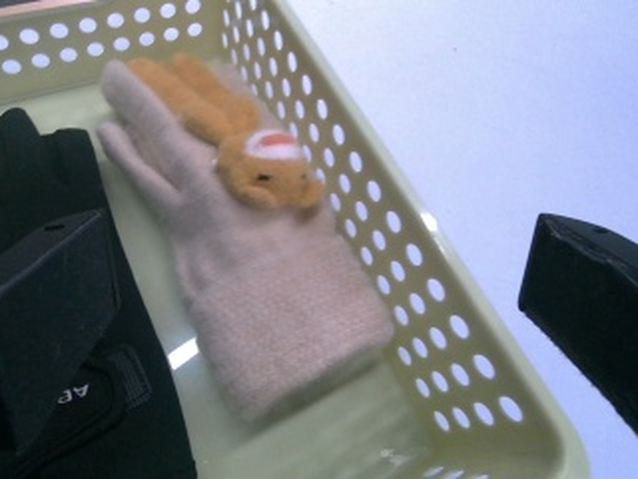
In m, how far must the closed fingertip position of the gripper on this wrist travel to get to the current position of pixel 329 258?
0.076

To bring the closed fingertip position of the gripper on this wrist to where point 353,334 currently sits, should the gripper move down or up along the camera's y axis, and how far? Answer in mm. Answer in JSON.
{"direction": "down", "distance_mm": 36}

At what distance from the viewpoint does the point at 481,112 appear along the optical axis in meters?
0.310

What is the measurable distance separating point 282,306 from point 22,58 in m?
0.198

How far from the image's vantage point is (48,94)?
0.241 m

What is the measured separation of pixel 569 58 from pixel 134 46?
1.087ft

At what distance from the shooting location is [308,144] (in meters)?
0.213

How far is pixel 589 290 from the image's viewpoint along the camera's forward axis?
0.255ft

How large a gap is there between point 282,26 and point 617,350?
186mm

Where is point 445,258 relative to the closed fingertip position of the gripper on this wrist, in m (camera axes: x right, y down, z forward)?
(0.041, 0.005, 0.041)

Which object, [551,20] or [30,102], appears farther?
[551,20]

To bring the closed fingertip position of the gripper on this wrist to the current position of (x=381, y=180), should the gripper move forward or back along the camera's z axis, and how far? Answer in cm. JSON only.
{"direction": "forward", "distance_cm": 5.8}

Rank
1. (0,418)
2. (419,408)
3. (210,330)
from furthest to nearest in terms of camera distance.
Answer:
(419,408) → (210,330) → (0,418)

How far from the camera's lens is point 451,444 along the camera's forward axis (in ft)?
0.599

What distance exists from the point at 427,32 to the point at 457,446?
0.293 meters

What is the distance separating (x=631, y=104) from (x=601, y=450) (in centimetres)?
26.4

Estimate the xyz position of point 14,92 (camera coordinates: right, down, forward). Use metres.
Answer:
(-0.173, -0.083, 0.233)

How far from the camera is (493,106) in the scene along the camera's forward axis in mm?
316

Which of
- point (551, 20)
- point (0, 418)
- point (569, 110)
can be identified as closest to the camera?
point (0, 418)

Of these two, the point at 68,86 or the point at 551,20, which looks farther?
the point at 551,20

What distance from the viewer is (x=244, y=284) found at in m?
0.177

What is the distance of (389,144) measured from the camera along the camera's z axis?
0.279 m

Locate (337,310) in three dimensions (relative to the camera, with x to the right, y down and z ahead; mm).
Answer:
(7, 29, 176)

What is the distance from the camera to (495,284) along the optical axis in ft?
0.818

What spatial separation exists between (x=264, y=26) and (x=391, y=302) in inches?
5.86

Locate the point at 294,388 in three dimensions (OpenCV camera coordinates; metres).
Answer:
(-0.010, 0.057, 0.166)

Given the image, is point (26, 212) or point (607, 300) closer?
point (607, 300)
